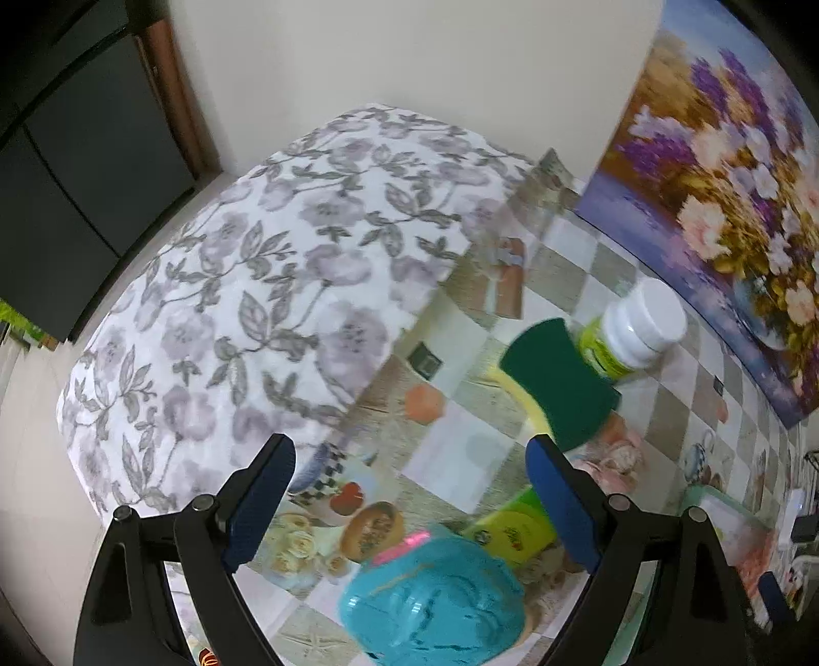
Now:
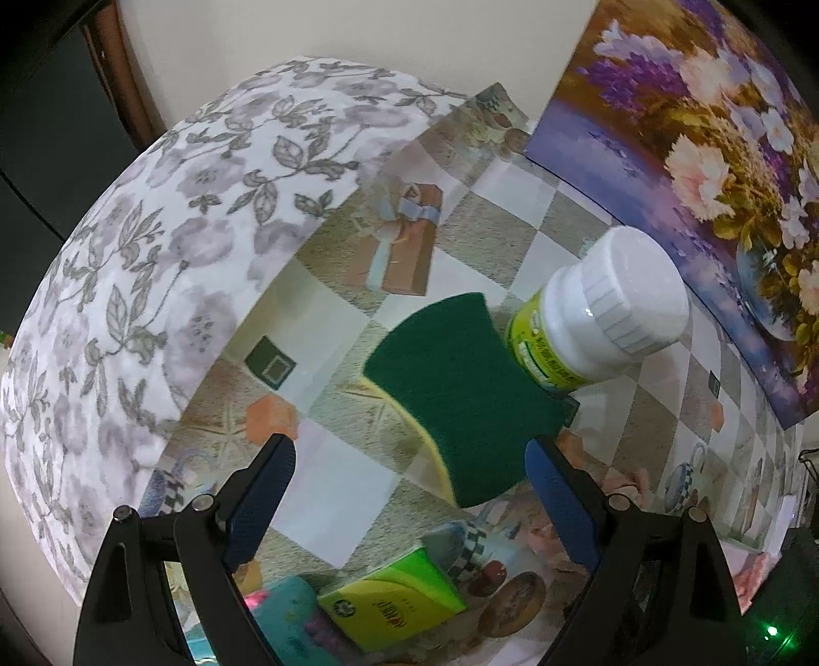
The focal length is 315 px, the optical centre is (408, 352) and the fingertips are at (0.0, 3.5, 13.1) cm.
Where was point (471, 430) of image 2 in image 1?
[564, 404]
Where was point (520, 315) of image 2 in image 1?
[585, 333]
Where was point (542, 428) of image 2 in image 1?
[601, 407]
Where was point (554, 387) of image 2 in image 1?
[608, 378]
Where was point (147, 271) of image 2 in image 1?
[284, 284]
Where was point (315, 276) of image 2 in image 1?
[453, 302]
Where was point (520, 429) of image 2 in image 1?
[590, 408]
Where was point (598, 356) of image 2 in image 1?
[640, 356]
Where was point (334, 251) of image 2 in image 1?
[463, 285]
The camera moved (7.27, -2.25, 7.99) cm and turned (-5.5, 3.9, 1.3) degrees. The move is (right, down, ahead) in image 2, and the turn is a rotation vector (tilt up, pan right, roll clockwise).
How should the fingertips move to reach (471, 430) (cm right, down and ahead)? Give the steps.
Same point in image 1: (564, 404)
Lens distortion: too large to triangulate
Depth by eye: about 14.5 cm
Right of the camera: about 3.1 cm
Down from the camera: about 3.7 cm
Offset = (right, down, depth) - fingertips = (3.1, 3.7, 14.5) - (0.0, 3.5, 13.1) = (3.1, 0.2, 1.4) cm
Between the fingers? maybe
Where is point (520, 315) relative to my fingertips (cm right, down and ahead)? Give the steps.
Same point in image 1: (585, 333)
Lens distortion: too large to triangulate
Depth by eye: about 16.2 cm
Right of the camera: about 6.1 cm
Down from the camera: about -2.0 cm
Offset = (right, down, depth) - fingertips = (6.1, -2.0, 16.2) - (0.0, 3.5, 13.1) = (6.1, -5.5, 3.1) cm
Between the fingers? no
